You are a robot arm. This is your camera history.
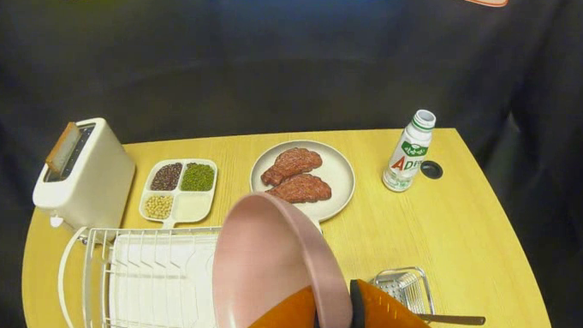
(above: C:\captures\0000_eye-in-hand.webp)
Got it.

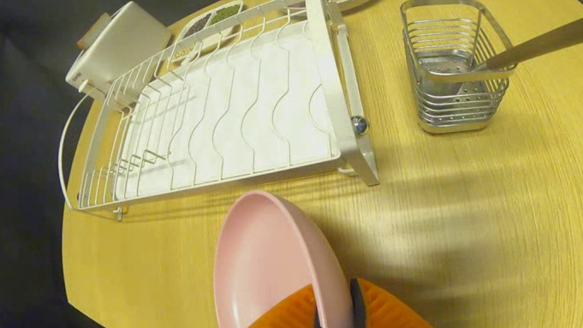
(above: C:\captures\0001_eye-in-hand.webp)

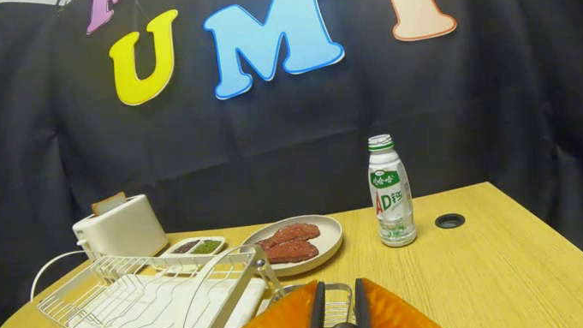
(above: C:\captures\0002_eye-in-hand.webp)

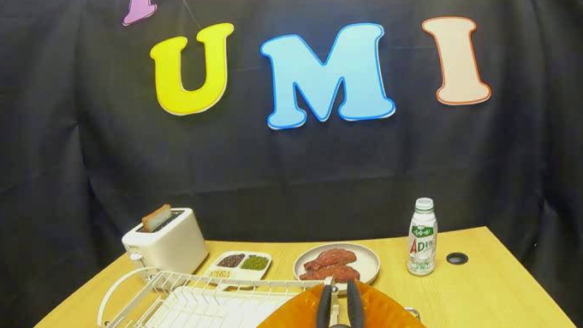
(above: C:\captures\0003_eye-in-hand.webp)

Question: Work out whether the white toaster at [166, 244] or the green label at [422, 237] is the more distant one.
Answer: The white toaster

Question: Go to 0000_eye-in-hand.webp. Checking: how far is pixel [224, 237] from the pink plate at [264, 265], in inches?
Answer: 1.8in

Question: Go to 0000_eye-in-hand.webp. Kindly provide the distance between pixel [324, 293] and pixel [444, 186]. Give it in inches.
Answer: 21.0in

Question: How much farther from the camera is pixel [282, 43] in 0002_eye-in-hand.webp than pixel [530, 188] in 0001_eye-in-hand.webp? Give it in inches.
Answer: 17.6in

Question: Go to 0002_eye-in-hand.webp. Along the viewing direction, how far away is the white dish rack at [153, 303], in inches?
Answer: 14.8in

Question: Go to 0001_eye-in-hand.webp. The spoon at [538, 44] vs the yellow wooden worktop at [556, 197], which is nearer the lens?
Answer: The spoon

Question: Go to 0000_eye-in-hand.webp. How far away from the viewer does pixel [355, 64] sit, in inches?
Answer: 21.6in

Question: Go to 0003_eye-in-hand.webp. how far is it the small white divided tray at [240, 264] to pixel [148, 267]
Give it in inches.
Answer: 9.5in

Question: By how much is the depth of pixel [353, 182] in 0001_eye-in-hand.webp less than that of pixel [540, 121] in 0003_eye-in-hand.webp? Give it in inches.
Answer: 12.9in

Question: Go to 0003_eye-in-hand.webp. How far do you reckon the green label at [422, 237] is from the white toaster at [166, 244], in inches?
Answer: 22.3in

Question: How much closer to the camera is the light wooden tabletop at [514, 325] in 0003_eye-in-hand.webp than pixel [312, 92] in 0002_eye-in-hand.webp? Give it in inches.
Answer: 13.3in

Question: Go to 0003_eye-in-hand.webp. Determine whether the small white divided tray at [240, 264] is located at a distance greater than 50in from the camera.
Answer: No

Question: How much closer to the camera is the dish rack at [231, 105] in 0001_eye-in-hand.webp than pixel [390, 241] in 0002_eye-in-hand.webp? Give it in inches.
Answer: 2.2in

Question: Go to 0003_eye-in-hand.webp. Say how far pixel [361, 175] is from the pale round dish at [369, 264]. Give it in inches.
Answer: 10.7in

